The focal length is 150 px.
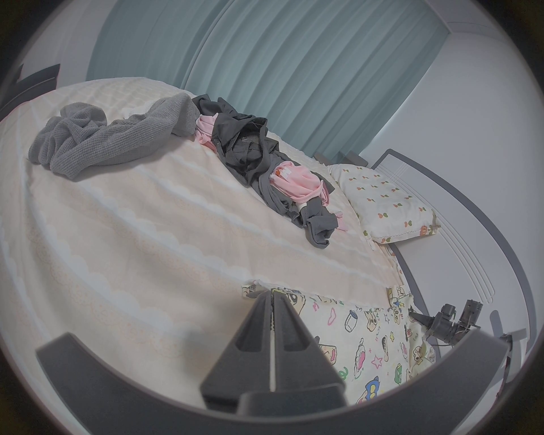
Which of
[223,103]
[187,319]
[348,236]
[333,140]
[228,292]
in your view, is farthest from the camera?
[333,140]

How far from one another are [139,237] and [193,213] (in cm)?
7.4

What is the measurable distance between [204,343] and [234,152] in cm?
29.7

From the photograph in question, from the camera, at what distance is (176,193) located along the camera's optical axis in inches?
7.17

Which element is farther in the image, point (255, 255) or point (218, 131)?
point (218, 131)

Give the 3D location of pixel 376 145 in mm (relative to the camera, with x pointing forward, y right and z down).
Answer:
(1054, 942, -649)

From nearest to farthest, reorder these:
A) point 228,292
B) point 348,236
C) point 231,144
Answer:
point 228,292 < point 231,144 < point 348,236

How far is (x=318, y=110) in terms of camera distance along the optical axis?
40.40 inches

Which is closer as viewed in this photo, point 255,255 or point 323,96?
point 255,255

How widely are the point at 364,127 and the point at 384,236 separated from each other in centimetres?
119.4

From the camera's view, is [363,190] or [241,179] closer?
[241,179]

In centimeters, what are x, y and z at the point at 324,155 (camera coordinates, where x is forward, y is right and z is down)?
(136.4, 53.7, -62.9)

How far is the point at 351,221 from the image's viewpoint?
18.49 inches

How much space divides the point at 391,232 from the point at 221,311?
25.03 inches

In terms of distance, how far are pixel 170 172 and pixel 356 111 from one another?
1.509 metres

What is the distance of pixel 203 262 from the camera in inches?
5.58

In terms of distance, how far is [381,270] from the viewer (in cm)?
38.9

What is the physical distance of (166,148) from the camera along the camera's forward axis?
235mm

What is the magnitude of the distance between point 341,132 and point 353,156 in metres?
0.259

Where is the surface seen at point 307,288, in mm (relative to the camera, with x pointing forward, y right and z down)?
(191, 51, 99)

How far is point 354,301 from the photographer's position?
0.724 feet

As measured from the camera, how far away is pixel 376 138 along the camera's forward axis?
1074 mm

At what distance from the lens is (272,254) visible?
7.97 inches
